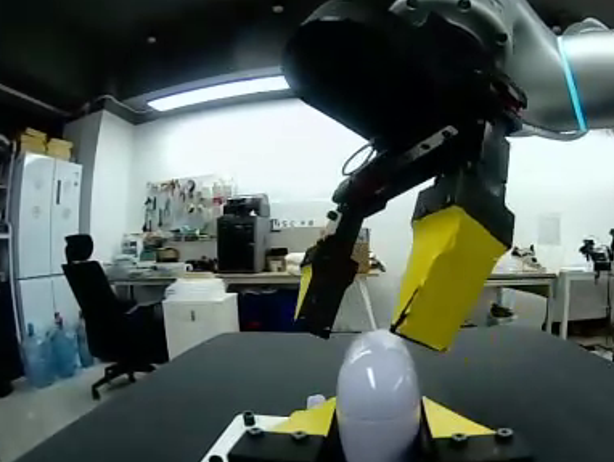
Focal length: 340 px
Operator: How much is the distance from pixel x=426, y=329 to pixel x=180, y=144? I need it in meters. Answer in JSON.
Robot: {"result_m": 3.92}
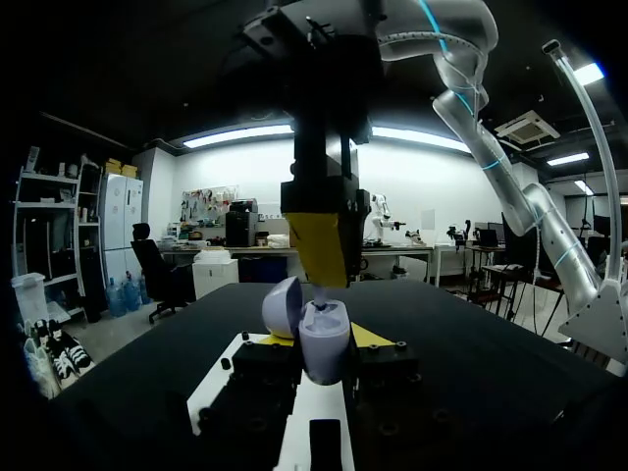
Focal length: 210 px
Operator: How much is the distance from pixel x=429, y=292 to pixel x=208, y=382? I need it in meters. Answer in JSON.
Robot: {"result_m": 0.56}
